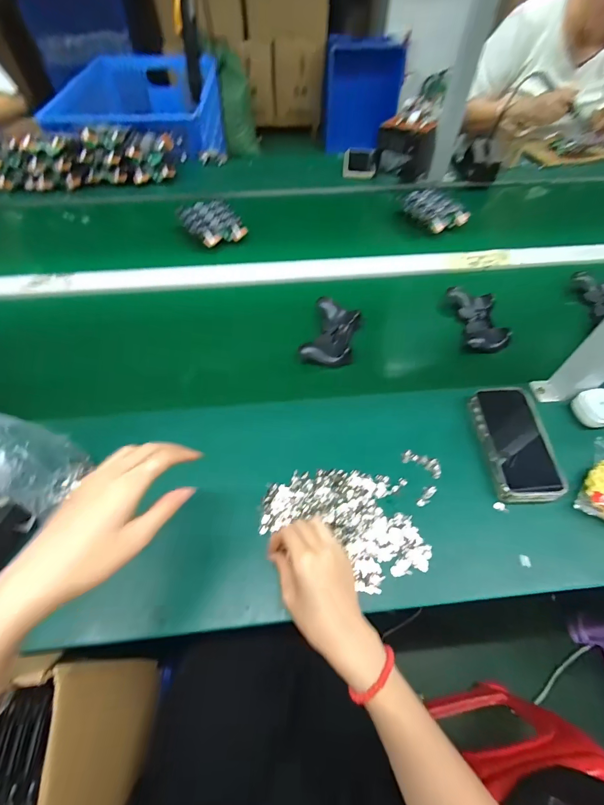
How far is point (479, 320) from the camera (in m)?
0.640
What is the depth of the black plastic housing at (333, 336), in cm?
63.9
